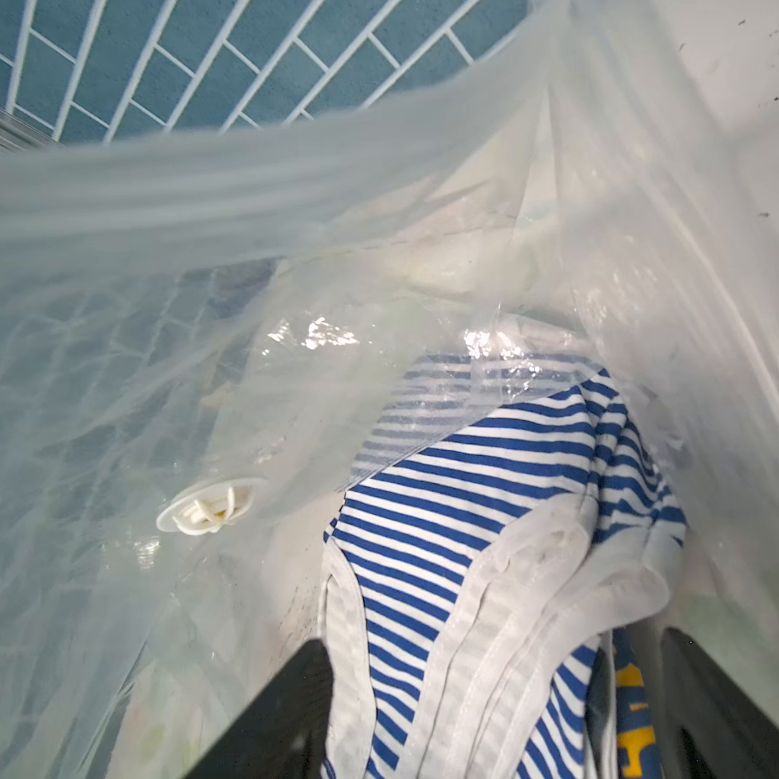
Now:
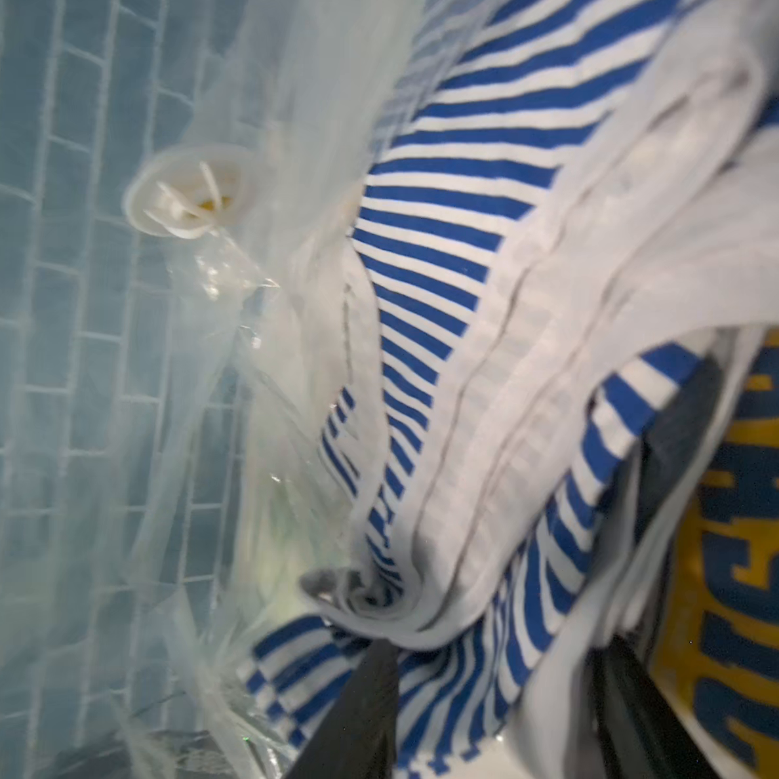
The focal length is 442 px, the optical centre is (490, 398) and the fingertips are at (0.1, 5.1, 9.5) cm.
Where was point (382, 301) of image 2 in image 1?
[368, 591]
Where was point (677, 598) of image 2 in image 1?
out of view
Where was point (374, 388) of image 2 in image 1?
[360, 665]
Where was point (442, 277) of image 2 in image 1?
[425, 577]
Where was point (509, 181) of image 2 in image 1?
[472, 525]
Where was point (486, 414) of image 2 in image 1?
[471, 681]
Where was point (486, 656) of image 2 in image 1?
out of view
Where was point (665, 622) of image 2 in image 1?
out of view
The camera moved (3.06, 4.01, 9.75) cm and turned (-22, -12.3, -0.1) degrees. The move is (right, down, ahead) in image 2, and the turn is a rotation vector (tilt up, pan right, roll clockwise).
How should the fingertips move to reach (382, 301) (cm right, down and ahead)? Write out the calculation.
Same point in image 1: (368, 591)
Lens distortion: small, but non-square pixels can throw off triangulation
Depth ≈ 17.7 cm
Right of the camera ≈ -4.3 cm
Down from the camera ≈ -3.6 cm
From the fingertips = (right, down, depth) - fingertips = (-4.3, -3.6, 17.7) - (0.1, 5.1, 9.5) = (-4.4, -8.7, 8.2) cm
Between the fingers? no
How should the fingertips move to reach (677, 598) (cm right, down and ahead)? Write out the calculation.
Same point in image 1: out of view, so can't triangulate
Depth ≈ 9.2 cm
Right of the camera ≈ 3.9 cm
Down from the camera ≈ 3.9 cm
From the fingertips = (right, down, depth) - fingertips = (3.9, 3.9, 9.2) - (0.1, 5.1, 9.5) = (3.8, -1.2, -0.3) cm
Between the fingers? maybe
